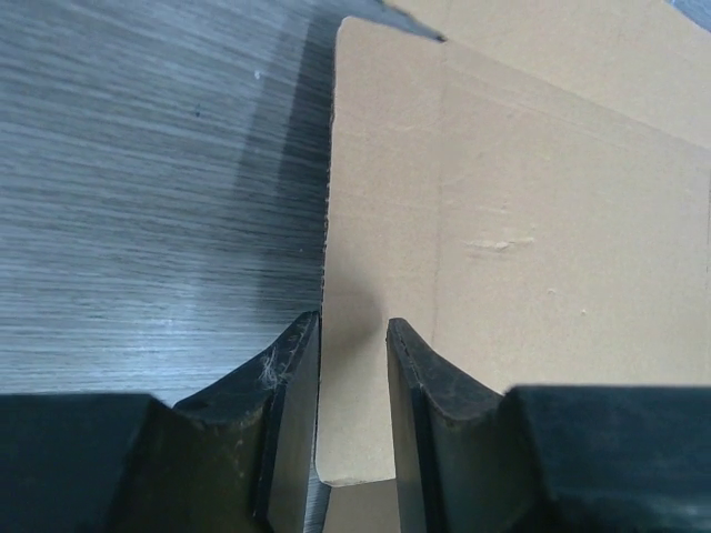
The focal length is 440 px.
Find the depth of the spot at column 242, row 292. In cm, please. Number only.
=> 17.8
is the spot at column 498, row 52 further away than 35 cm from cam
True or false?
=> false
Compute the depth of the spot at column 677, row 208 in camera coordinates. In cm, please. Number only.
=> 27.4
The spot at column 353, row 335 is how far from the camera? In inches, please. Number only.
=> 6.5
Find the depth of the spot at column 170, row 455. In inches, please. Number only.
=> 1.5
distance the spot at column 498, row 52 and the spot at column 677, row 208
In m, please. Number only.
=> 0.174
